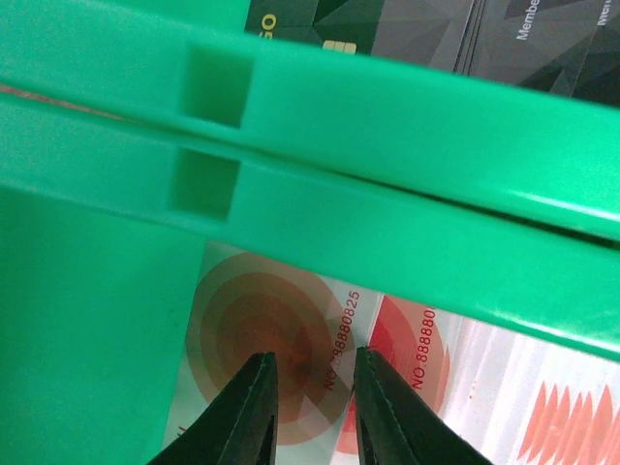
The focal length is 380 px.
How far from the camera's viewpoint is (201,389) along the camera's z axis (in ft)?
0.376

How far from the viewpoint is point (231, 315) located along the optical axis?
4.33 inches

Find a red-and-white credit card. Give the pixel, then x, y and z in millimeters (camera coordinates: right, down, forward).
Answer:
[263, 310], at (-14, 21, 108)

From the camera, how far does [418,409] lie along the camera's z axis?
0.064m

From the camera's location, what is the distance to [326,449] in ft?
0.358

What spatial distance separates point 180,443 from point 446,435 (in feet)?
0.129

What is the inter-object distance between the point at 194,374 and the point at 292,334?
34 mm

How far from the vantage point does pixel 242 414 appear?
2.53 inches

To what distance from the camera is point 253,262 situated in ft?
0.343

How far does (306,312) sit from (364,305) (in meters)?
0.016

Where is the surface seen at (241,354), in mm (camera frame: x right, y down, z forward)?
(-21, 35, 111)

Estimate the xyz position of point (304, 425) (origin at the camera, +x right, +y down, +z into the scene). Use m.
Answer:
(-0.003, 0.055, 0.109)

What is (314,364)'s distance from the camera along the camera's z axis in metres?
0.107

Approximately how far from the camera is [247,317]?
0.109 metres
